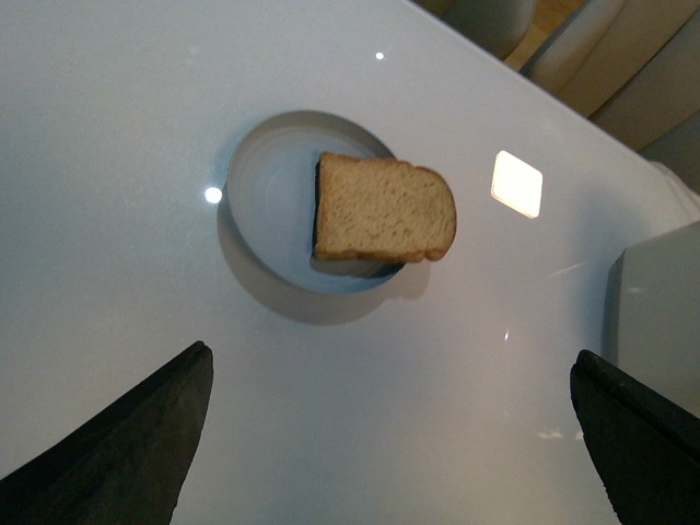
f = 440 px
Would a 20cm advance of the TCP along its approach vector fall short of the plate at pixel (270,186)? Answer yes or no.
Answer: Yes.
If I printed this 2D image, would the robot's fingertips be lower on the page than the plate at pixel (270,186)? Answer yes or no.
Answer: Yes.
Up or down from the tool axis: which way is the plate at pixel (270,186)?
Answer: Down.
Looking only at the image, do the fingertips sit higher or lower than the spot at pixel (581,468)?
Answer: Higher.
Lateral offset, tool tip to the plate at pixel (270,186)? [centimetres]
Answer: 8.3cm to the left.
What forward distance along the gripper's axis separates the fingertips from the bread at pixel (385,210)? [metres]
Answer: 0.313m.
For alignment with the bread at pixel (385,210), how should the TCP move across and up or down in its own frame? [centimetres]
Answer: 2.6cm to the right and 9.2cm down.
